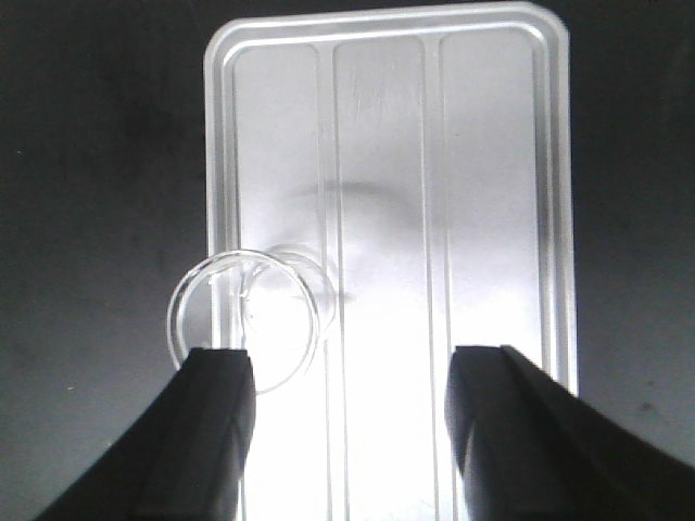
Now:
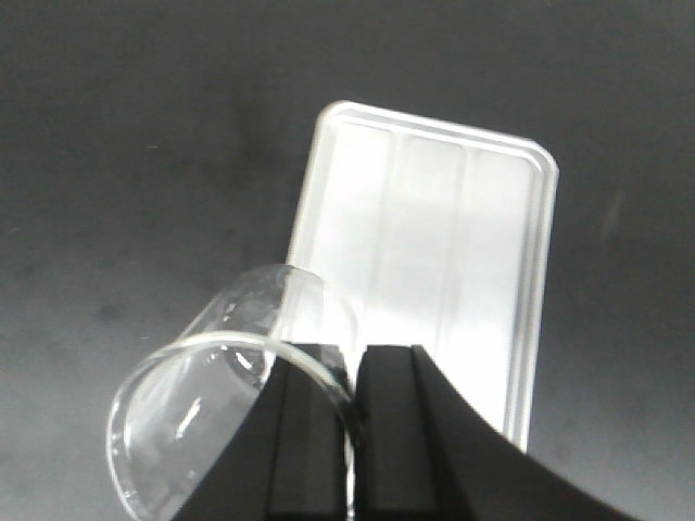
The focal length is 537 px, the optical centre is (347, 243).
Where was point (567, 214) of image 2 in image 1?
[597, 96]
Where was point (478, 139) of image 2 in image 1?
[439, 18]
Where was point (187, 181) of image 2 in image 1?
[70, 186]
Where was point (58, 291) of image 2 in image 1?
out of view
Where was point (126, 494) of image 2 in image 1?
out of view
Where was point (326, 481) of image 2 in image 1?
on the gripper
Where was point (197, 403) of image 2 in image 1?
out of view
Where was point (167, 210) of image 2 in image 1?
[57, 227]
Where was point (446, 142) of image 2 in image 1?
[393, 37]
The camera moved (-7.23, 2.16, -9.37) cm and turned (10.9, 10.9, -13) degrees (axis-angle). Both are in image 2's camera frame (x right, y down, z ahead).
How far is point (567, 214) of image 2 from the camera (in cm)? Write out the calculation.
Same point in image 1: (597, 96)
Lens distortion: small
Corrected for the turn = (597, 96) rotated by (-10.9, -10.9, 13) degrees = (491, 250)
Parallax in x = 491 − 567 = -76 px
Pixels from centre = 491 − 347 = 144 px
Depth = (focal length × move right − pixels from centre × move ahead) / parallax = (537 × (-7.23) − 144 × (-9.37)) / (-76) = (-3882.51 − (-1349.28)) / (-76) = -2533.23 / (-76) = 33.3 cm
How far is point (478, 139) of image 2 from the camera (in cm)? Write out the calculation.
Same point in image 1: (439, 18)
Lens distortion: small
Corrected for the turn = (439, 18) rotated by (-10.9, -10.9, 13) degrees = (368, 146)
Parallax in x = 368 − 478 = -110 px
Pixels from centre = 368 − 347 = 21 px
Depth = (focal length × move right − pixels from centre × move ahead) / parallax = (537 × (-7.23) − 21 × (-9.37)) / (-110) = (-3882.51 − (-196.77)) / (-110) = -3685.74 / (-110) = 33.5 cm
